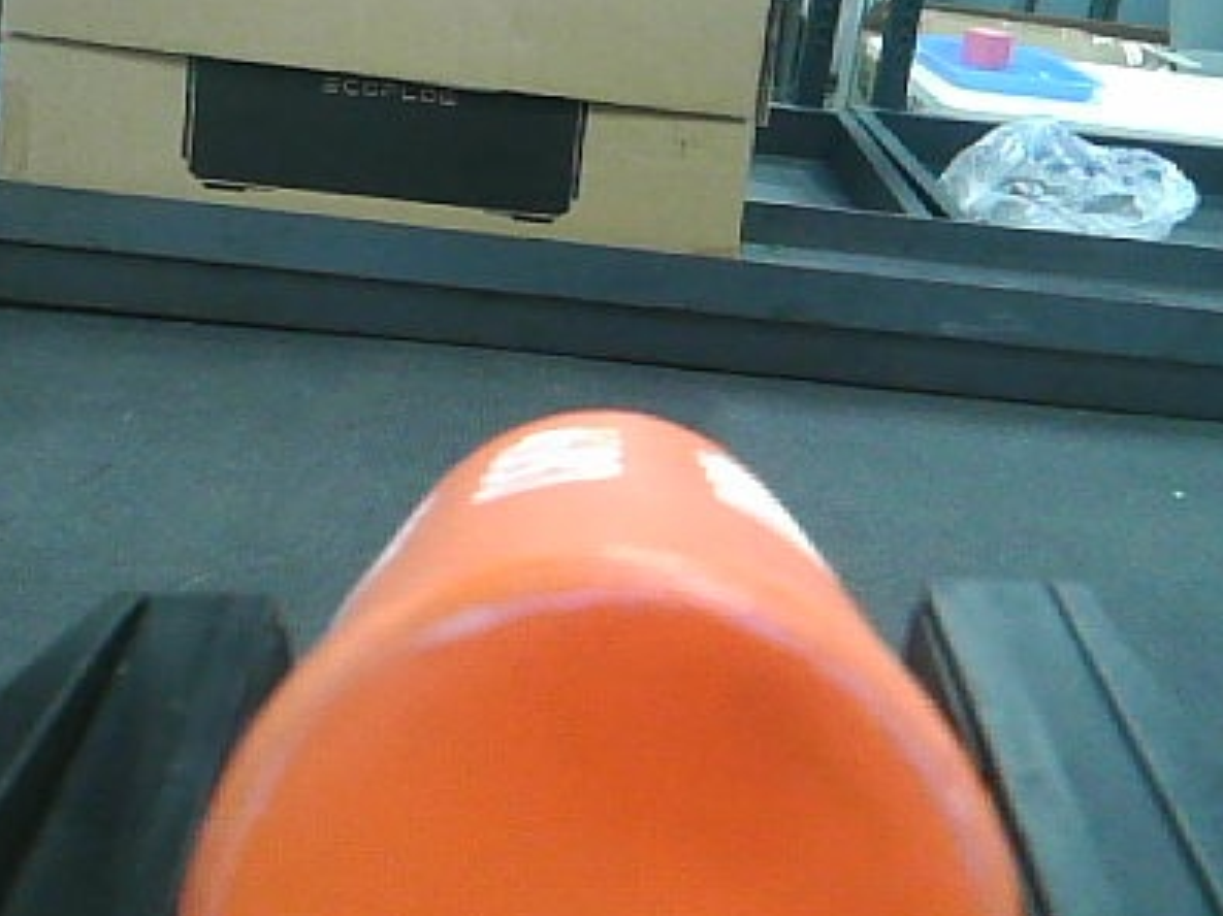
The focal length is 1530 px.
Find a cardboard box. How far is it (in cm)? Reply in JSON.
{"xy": [286, 26], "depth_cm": 90.7}
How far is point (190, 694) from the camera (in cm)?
9.7
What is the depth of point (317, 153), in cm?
93.0
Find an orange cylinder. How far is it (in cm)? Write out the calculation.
Location: (602, 790)
Endpoints: (246, 736), (952, 736)
Size in the image = 952 - 246 = 706 px
True size ≈ 3.9 cm
Depth = focal length × true size / size in the image = 1530 × 3.9 / 706 = 8.5 cm
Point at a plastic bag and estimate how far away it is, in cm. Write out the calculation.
Location: (1035, 177)
Endpoints: (947, 164), (1194, 189)
Size in the image = √((1194 - 947)² + (189 - 164)²) = 248 px
True size ≈ 25.3 cm
Depth = focal length × true size / size in the image = 1530 × 25.3 / 248 = 156.1 cm
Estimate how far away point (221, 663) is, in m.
0.100
